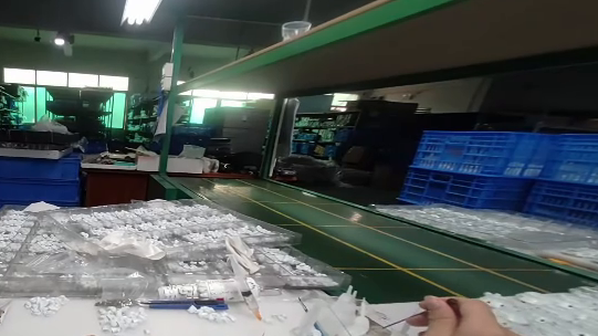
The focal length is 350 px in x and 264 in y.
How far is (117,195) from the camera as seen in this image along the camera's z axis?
5.862 feet

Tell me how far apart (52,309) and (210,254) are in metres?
0.324

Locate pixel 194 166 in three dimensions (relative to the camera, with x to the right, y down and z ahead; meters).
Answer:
(-0.559, -0.033, 2.041)

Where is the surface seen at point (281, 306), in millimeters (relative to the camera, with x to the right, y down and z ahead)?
(-15, 273, 541)

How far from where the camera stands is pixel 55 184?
1598mm

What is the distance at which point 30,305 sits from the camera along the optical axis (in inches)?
13.18

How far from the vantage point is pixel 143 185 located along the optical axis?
1.929m

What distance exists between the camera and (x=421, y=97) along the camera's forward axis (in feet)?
34.771

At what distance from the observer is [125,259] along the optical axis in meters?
0.495

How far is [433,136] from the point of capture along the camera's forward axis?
223.6 cm

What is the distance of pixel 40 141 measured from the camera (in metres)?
1.409

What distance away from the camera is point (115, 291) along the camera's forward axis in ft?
1.347

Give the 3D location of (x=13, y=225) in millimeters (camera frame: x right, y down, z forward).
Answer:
(-580, 151, 578)
